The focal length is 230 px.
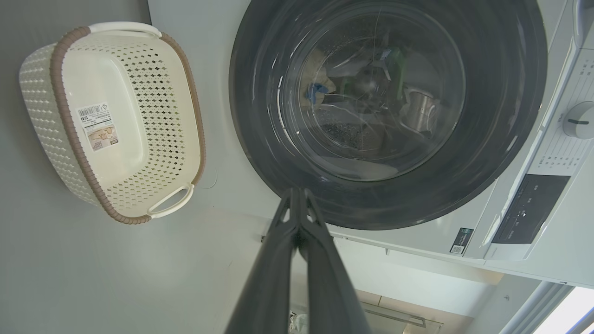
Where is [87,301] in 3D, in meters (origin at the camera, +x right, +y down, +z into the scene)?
(-0.433, 0.291, 0.444)

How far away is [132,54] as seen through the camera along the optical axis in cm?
38.3

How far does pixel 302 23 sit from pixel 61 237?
581 millimetres

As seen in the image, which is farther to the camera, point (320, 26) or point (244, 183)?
point (244, 183)

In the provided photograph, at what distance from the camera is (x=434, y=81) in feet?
1.216

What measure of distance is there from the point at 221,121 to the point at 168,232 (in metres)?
0.425

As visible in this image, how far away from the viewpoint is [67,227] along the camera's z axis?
15.87 inches

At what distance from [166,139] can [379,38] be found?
1.449ft

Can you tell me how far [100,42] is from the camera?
330 mm

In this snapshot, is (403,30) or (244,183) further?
(244,183)

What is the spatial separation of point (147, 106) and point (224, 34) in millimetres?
207

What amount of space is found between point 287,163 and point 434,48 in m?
0.325

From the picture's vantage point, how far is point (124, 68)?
0.402 meters

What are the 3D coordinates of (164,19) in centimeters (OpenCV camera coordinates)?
(-24.6, -26.7, 41.0)

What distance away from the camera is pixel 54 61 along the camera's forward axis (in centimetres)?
23.1

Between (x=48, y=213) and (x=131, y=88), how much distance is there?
264 millimetres

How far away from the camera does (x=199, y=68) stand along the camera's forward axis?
0.434 m

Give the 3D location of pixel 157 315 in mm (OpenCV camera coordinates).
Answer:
(-411, 453, 647)

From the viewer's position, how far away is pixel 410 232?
46.8 cm

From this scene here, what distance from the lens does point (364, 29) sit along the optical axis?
0.372m
